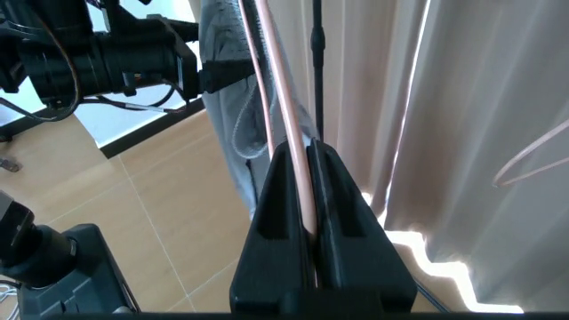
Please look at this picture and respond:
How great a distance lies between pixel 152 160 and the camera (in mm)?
1688

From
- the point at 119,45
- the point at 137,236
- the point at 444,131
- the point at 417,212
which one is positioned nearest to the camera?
the point at 119,45

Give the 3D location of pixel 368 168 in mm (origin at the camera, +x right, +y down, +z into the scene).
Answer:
(309, 30, 1027)

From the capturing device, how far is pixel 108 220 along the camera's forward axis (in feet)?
4.802

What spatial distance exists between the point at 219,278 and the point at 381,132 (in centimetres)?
84.8

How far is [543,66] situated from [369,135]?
49.5 cm

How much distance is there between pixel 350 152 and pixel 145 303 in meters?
1.011

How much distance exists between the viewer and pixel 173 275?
3.946ft

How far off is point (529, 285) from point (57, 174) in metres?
2.327

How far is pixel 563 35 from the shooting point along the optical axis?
0.399 metres

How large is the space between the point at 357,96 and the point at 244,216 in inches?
30.67

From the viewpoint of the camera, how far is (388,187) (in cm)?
100.2

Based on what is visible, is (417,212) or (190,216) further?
(190,216)

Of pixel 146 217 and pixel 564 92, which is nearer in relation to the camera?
pixel 564 92

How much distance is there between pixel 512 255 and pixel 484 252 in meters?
0.088

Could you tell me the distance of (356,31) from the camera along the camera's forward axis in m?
0.660

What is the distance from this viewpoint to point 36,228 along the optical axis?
0.454 m

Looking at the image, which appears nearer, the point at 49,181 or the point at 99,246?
the point at 99,246

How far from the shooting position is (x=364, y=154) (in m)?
0.987

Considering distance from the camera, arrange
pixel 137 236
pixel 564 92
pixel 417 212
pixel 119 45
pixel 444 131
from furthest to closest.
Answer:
pixel 137 236
pixel 417 212
pixel 444 131
pixel 564 92
pixel 119 45

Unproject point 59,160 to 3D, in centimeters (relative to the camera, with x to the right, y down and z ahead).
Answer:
(-146.7, 0.3, 185.9)

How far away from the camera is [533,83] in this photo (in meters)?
0.466

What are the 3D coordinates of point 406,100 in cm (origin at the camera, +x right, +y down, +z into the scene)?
(30.7, -14.6, 70.2)
